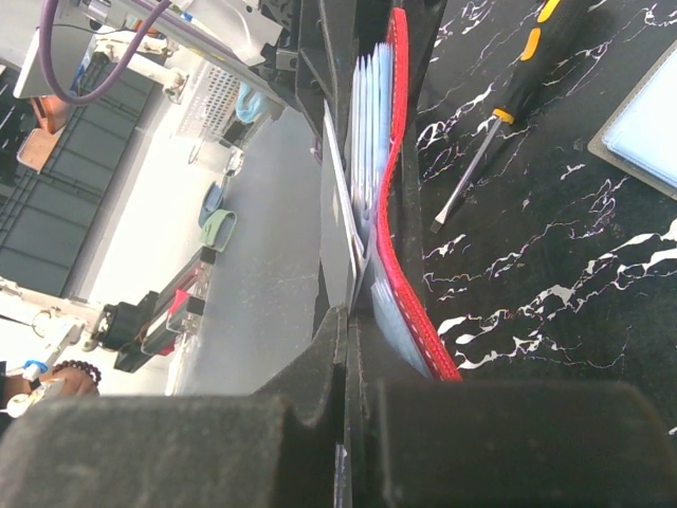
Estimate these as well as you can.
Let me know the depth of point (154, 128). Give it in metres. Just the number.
2.712
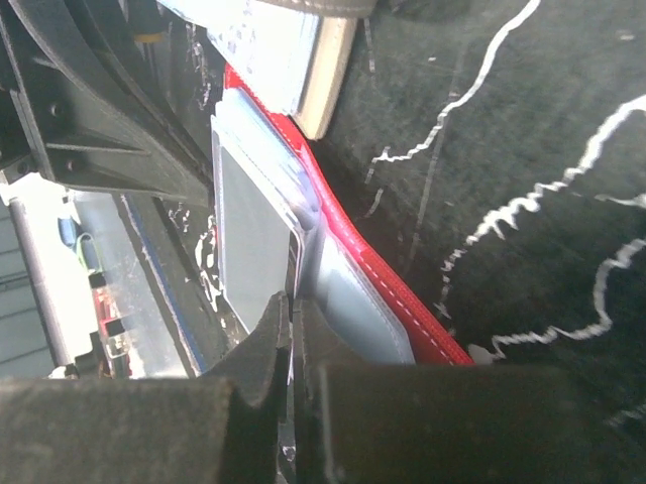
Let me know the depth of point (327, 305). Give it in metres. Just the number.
0.132
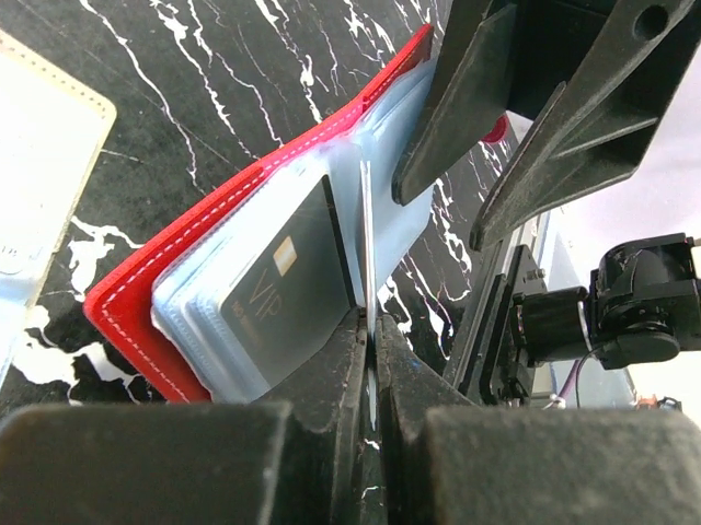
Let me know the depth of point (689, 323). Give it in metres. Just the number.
0.317
